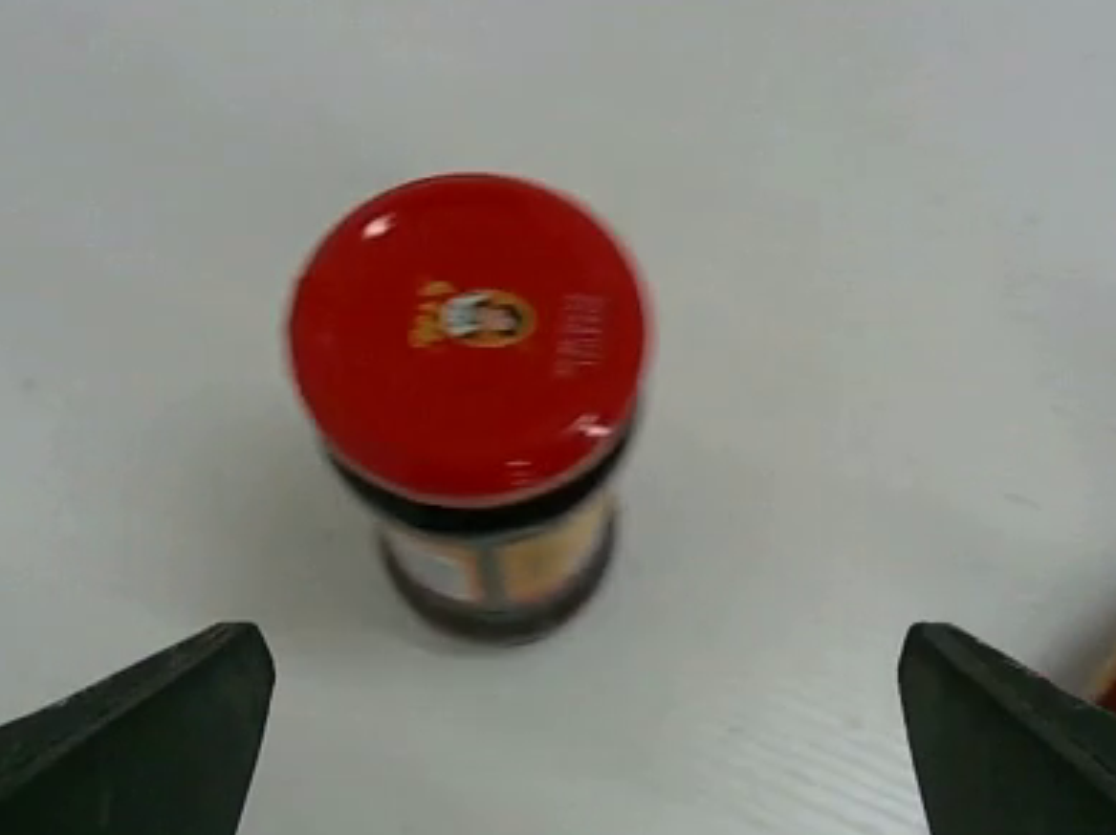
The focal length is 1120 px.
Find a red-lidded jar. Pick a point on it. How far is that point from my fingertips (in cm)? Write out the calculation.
Where the fingertips would meet: pixel (580, 651), depth ≈ 14.9 cm
Red-lidded jar: pixel (469, 337), depth ≈ 20.0 cm
Forward = object depth - fingertip depth = 20.0 - 14.9 = 5.1 cm
Right of the fingertips ≈ -2.1 cm
Down from the fingertips ≈ -5.0 cm
Straight-line distance = sqrt(forward^2 + right^2 + down^2) = sqrt(5.1^2 + (-2.1)^2 + (-5.0)^2) = 7.4 cm
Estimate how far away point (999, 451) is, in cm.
34.7
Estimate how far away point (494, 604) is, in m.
0.276
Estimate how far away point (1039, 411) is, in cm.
35.3
